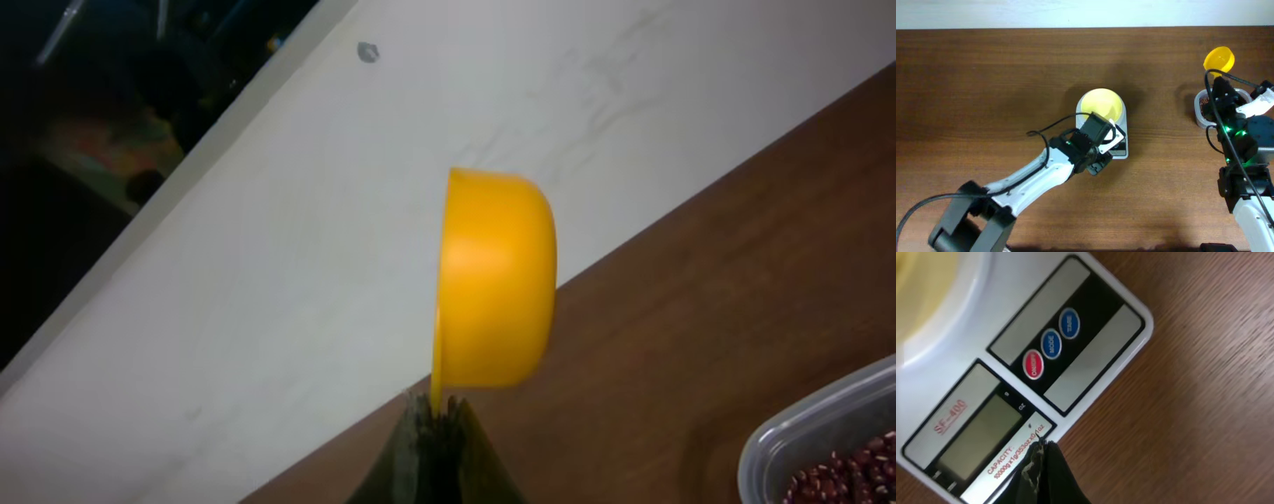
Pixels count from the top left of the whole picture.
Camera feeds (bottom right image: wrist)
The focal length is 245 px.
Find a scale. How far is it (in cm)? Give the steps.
Position in the image: (1110, 331)
Edge pixels: (940, 306), (1066, 431)
Size in the image = √((1066 − 940)² + (431 − 306)²) = 177 px
Physical size ≈ 8.9 cm
Depth = focal length × physical size / size in the image = 245 × 8.9 / 177 = 12.3 cm
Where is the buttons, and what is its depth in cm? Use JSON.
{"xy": [1049, 346], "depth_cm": 12.9}
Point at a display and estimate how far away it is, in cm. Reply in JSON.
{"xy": [977, 440], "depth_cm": 13.3}
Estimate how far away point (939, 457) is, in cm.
13.3
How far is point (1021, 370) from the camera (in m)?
0.130
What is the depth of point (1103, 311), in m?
0.128
